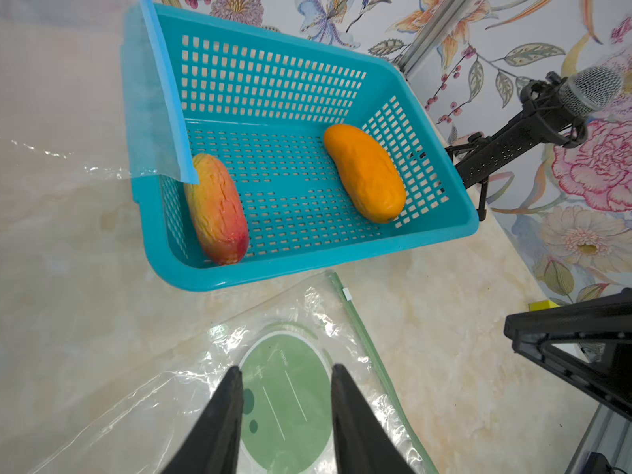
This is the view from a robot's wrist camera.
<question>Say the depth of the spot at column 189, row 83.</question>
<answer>284 millimeters</answer>
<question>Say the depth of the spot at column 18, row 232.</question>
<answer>198 millimeters</answer>
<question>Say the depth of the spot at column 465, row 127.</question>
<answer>655 millimeters</answer>
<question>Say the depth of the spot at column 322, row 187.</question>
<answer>375 millimeters</answer>
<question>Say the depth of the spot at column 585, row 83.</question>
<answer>339 millimeters</answer>
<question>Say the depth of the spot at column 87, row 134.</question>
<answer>254 millimeters</answer>
